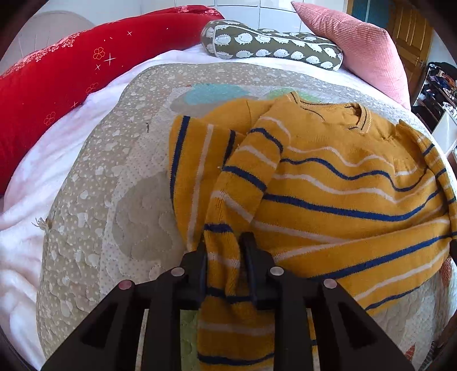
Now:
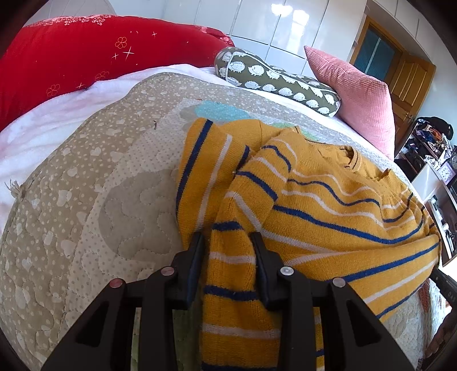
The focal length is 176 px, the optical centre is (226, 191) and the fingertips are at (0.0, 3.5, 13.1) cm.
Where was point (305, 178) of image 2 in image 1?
[301, 154]
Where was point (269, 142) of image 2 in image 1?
[257, 123]
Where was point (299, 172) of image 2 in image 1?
[295, 148]
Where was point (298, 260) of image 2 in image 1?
[291, 253]
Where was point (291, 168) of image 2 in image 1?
[284, 148]
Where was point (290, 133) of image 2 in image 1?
[284, 105]
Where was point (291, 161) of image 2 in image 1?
[282, 140]
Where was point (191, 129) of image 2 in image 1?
[171, 130]
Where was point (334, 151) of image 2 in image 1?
[339, 111]
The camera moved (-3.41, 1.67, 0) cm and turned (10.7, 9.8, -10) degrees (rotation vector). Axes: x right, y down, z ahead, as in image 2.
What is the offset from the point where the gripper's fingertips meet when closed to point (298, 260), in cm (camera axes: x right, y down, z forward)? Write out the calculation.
Same point in image 1: (291, 253)
Lens distortion: too large to triangulate
Estimated depth ≈ 9.6 cm
Right of the camera ≈ 4.4 cm
Down from the camera ≈ 4.2 cm
Offset = (right, down, depth) - fingertips = (4.4, 4.2, 9.6) - (0.0, 3.5, 13.1) = (4.4, 0.7, -3.5) cm
Would closing now pinch that exact spot? maybe
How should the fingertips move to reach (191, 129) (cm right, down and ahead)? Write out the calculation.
Same point in image 1: (171, 130)
Lens distortion: small
Corrected for the turn = (171, 130) rotated by (-10.7, -9.8, 10) degrees = (149, 151)
Disparity in x = 149 - 191 = -42 px
Pixels from centre = 149 - 226 = -77 px
Depth = (focal length · move right - pixels from centre · move ahead) / disparity = (176 · (-3.41) - (-77) · 0) / (-42) = (-600.16 - 0) / (-42) = -600.16 / (-42) = 14.3 cm
Right of the camera ≈ -3.0 cm
Down from the camera ≈ -5.4 cm
Offset = (right, down, depth) - fingertips = (-3.0, -5.4, 14.3) - (0.0, 3.5, 13.1) = (-3.0, -8.9, 1.2) cm
Would closing now pinch that exact spot? no
